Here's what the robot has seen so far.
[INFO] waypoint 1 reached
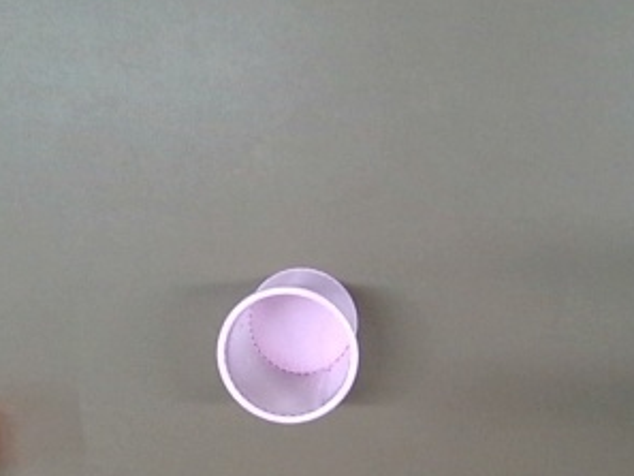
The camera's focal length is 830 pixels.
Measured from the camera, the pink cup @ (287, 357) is 613 millimetres away.
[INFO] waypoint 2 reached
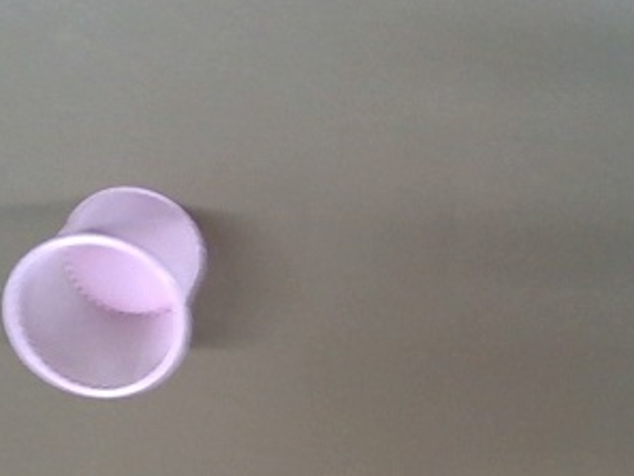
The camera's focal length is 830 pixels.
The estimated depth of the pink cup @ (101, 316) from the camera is 501 millimetres.
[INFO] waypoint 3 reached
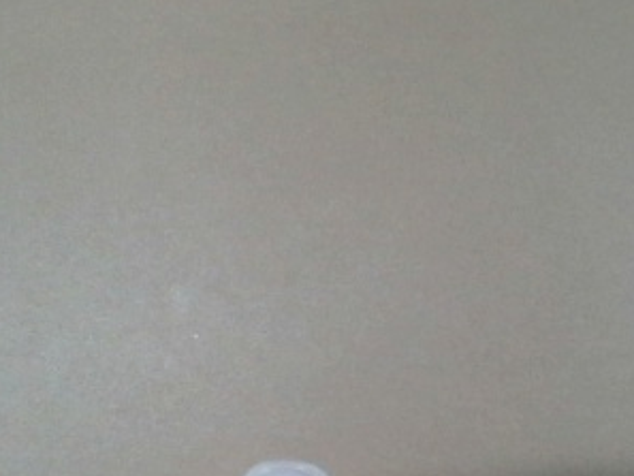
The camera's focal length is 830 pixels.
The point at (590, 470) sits 287 millimetres from the camera.
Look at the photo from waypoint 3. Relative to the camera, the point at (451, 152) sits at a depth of 317 millimetres.
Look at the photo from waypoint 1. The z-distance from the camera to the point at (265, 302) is 605 millimetres.
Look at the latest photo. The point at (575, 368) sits 296 millimetres from the camera.
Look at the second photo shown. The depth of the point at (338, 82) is 477 millimetres.
